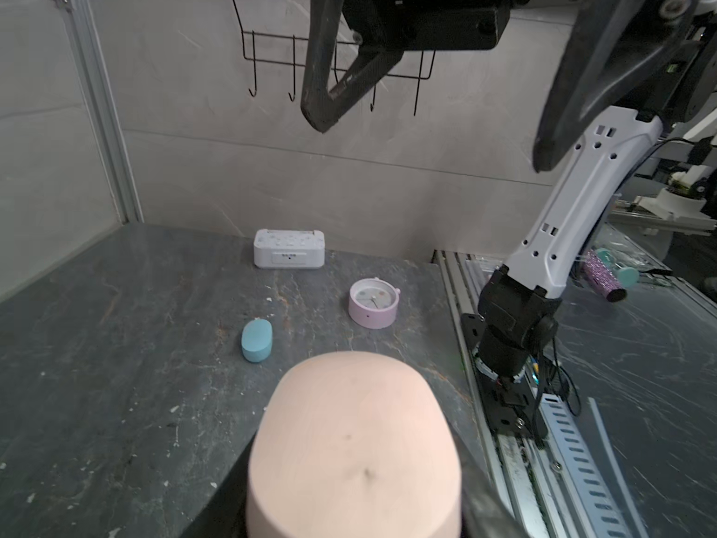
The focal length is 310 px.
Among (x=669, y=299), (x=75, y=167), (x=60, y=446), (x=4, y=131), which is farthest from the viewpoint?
(x=669, y=299)

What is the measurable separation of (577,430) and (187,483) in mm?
459

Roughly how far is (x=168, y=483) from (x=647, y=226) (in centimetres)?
141.3

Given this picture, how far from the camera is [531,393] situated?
1.447 feet

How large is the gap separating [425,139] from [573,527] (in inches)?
23.04

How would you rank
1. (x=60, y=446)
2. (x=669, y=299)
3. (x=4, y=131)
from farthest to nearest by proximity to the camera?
(x=669, y=299) > (x=4, y=131) > (x=60, y=446)

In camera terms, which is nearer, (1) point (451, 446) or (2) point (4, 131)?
(1) point (451, 446)

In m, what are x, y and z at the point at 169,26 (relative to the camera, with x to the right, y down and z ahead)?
(-0.355, -0.425, 0.562)

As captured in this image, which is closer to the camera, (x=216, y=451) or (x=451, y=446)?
(x=451, y=446)

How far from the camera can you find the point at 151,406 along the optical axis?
37.4 centimetres

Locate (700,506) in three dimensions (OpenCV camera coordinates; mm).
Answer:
(373, 241, 355)

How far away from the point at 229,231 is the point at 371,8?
71.4cm

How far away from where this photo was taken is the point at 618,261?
2.627 ft

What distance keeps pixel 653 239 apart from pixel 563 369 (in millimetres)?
997

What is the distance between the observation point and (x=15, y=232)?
0.517 m

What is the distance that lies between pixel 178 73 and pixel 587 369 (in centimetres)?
88.5

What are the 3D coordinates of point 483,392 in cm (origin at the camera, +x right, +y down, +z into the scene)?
(16.9, 15.5, 43.2)

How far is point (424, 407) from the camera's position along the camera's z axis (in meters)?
0.073

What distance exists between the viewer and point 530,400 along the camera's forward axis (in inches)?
16.87

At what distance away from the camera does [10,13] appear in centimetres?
46.0

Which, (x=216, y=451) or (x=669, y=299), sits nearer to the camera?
(x=216, y=451)

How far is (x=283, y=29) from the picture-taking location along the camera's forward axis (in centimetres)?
55.3

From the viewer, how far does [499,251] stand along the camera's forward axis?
0.754m
